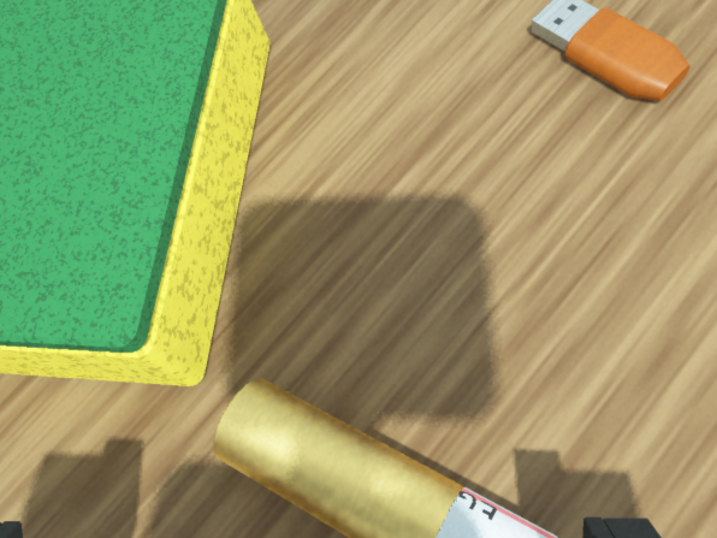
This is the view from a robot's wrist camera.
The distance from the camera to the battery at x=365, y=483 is 12 cm.
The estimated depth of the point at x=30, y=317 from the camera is 13 cm.
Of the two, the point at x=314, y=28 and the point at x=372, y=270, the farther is the point at x=314, y=28.
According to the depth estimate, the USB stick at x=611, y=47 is 16 cm from the camera.
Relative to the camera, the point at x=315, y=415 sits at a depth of 13 cm.
